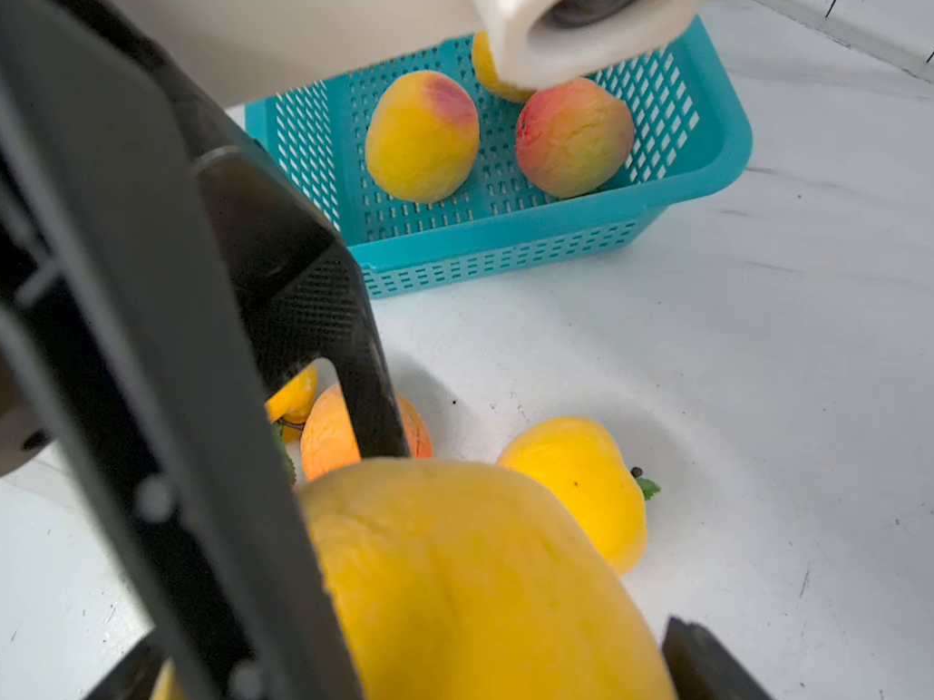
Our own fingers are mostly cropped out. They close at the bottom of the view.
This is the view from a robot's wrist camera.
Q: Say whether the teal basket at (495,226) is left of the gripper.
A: no
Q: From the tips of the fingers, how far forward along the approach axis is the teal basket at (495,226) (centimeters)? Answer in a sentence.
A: The teal basket at (495,226) lies ahead of the gripper tips, along the gripper axis, by 23.1 cm.
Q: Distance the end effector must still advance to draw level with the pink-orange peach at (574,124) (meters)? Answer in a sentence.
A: Along where the gripper points, the separation between its tips and the pink-orange peach at (574,124) is 0.314 m.
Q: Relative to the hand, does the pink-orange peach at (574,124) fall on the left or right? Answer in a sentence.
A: In the photo, the pink-orange peach at (574,124) is found to the right of the gripper.
